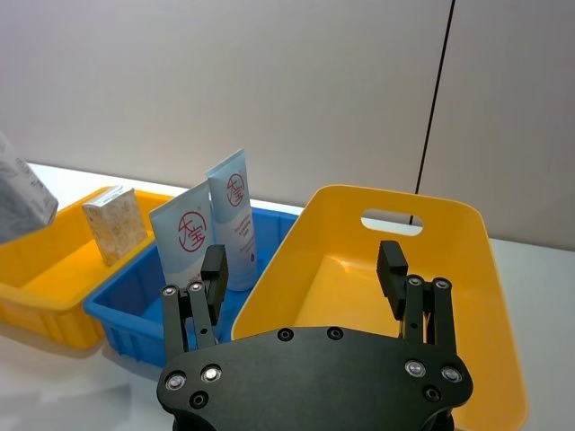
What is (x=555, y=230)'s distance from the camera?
53.9cm

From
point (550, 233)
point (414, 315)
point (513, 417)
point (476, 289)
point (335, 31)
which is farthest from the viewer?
point (550, 233)

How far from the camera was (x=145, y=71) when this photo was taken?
2.008ft

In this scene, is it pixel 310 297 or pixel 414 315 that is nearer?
pixel 414 315

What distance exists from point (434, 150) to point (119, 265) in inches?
18.02

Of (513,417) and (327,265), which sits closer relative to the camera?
(513,417)

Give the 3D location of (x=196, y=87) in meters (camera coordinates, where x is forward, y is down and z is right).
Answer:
(0.597, -0.215, -0.157)

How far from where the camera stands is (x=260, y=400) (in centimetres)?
10.2

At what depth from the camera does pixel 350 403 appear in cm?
9.9

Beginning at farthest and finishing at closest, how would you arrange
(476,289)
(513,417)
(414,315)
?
(476,289) > (513,417) > (414,315)

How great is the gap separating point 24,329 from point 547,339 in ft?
1.986

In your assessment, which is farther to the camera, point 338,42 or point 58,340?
point 338,42

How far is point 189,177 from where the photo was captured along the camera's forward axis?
722 mm

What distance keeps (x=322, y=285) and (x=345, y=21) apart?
0.355 meters

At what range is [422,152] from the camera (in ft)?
1.757

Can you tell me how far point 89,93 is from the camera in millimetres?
684

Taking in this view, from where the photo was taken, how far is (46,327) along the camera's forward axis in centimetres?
38.3

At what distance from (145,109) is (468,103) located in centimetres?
54.8

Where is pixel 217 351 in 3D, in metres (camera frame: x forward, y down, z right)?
(0.120, 0.047, -0.024)

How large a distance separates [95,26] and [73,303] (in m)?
0.493

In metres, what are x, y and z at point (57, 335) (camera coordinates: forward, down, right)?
(0.384, 0.133, -0.254)

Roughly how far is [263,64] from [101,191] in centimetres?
31.3

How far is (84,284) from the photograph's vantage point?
47.6 centimetres
